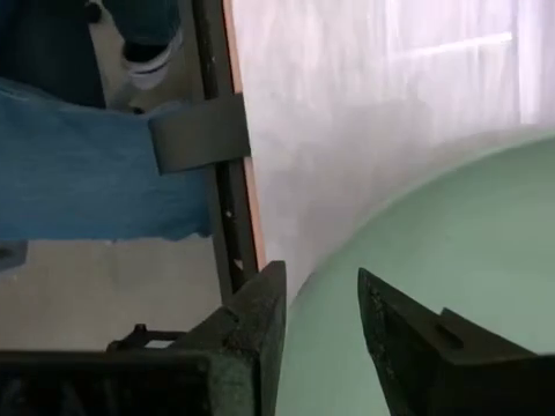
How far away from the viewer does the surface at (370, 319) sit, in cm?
~9.2cm

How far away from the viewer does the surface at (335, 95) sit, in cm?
~13.9cm

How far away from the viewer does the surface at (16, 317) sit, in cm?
~118.2cm

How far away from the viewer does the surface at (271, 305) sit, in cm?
~7.7cm

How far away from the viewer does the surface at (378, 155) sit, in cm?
~13.8cm

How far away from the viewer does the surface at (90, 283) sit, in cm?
~106.5cm

